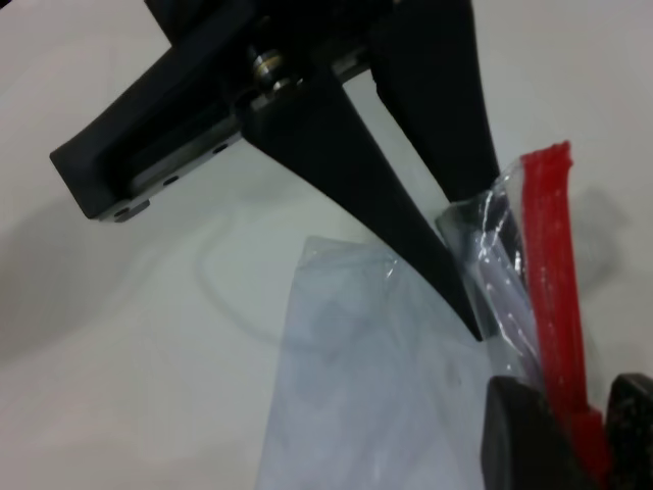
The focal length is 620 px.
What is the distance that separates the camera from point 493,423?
0.109 m

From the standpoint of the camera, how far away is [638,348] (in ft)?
0.864

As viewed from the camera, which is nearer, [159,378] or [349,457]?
[349,457]

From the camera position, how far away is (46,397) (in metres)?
0.373

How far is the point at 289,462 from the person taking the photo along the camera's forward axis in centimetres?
29.8

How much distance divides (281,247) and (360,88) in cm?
11.3

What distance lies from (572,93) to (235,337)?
0.222m

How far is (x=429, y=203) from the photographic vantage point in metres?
0.330

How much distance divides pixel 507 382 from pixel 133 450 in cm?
26.7

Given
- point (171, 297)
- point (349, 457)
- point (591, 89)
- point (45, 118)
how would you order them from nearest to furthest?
1. point (349, 457)
2. point (591, 89)
3. point (171, 297)
4. point (45, 118)

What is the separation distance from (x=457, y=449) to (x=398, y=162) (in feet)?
0.518

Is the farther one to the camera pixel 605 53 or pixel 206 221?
pixel 206 221

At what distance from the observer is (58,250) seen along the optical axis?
0.424m

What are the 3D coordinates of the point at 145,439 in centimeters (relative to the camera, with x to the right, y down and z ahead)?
(-9.4, 10.1, 33.5)

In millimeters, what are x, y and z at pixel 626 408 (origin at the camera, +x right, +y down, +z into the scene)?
(58, 30, 119)

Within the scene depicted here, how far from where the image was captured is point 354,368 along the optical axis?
30.6cm

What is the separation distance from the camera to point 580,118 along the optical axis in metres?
0.320

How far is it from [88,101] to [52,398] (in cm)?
23.3

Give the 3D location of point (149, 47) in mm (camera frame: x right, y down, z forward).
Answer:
(-132, -157, 483)

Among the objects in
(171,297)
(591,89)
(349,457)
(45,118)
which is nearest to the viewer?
(349,457)

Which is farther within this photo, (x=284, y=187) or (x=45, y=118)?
(x=45, y=118)

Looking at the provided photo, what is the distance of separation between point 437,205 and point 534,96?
0.264ft

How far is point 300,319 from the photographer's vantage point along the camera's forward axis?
33.0 cm
